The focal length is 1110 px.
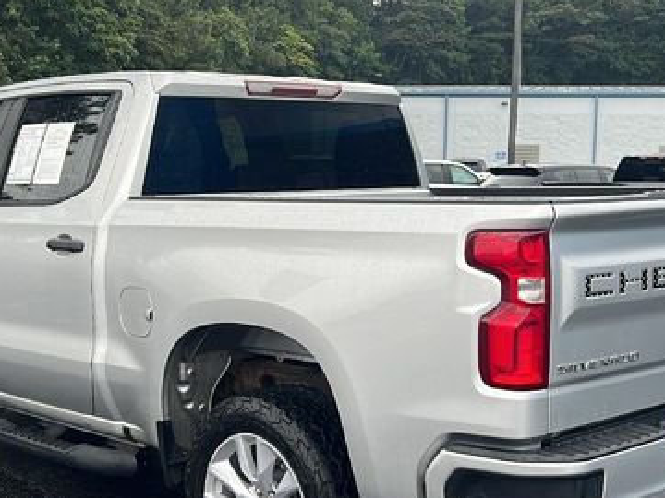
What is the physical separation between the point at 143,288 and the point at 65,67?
37724 mm

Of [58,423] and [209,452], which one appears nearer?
[209,452]

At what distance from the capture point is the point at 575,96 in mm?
47124

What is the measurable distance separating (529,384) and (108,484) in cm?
301

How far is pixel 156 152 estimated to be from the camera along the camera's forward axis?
4.55m

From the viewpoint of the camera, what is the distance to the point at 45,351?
4.65m

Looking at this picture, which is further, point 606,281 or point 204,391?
point 204,391

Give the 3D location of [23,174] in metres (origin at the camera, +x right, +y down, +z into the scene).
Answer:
(-1.38, -0.33, 4.95)

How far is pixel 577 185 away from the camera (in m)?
5.05

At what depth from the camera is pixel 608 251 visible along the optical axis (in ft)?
10.9

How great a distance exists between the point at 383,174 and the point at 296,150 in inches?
24.3

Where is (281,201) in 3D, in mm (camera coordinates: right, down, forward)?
(-174, -161, 3784)

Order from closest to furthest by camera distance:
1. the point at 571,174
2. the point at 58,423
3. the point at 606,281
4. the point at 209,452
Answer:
1. the point at 606,281
2. the point at 209,452
3. the point at 58,423
4. the point at 571,174

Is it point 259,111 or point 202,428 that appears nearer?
point 202,428

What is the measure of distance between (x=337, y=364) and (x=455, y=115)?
152 ft

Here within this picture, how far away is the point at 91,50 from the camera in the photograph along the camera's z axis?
40.6 m

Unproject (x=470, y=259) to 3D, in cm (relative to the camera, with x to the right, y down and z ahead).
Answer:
(40, 3, 320)

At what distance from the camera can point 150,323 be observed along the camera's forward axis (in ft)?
13.7

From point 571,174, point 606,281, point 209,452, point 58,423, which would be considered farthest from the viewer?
point 571,174

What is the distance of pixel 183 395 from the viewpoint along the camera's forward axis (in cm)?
425

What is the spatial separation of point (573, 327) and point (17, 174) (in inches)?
111

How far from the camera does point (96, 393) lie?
14.6ft

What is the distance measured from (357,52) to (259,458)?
3011 inches
